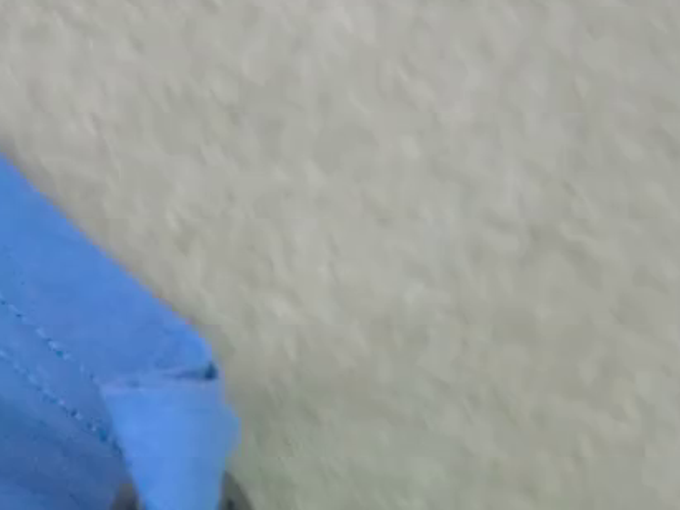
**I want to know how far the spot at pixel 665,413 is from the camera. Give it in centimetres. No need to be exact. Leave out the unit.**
11

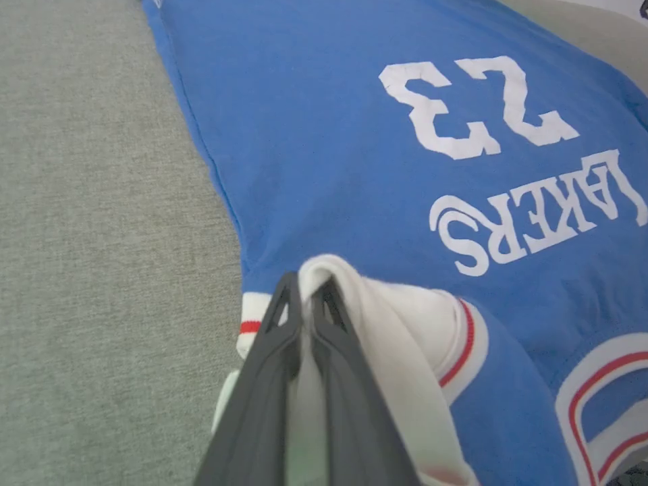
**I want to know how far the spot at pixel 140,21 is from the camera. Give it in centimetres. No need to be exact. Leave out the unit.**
22

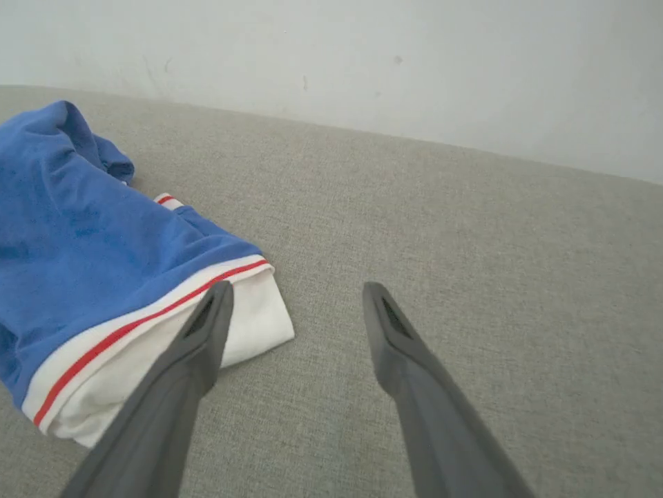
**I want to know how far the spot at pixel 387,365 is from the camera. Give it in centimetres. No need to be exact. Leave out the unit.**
9

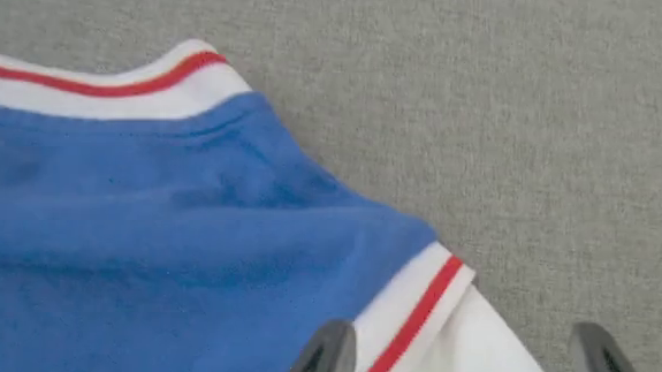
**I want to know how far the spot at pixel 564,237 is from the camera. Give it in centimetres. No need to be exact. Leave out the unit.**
18

